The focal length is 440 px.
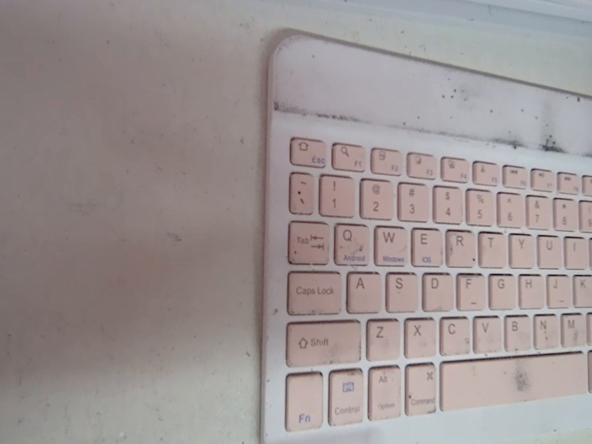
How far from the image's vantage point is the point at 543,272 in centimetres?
20.4

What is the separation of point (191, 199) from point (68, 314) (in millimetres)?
51

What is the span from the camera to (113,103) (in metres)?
0.151

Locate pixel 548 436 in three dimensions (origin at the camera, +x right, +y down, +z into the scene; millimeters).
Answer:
(117, 94, 196)

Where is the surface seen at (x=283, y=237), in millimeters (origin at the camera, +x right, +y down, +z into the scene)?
(-4, 6, 165)

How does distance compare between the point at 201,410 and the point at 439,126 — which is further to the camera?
the point at 439,126

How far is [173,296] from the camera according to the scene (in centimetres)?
15.2

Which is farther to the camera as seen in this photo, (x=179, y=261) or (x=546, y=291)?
(x=546, y=291)

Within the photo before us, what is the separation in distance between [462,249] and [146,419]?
0.452ft

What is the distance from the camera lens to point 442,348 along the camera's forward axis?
18.2cm

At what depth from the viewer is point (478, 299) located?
189 mm

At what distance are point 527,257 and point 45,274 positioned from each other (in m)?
0.194

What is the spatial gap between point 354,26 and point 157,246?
0.370 ft

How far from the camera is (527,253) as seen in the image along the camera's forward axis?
0.657ft

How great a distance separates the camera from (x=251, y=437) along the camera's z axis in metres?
0.155

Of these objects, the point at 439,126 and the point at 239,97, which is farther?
the point at 439,126

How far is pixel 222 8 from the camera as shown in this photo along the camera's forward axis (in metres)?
0.166

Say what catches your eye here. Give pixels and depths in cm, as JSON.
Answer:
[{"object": "single pink keypad", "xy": [481, 284], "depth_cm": 19.1}]
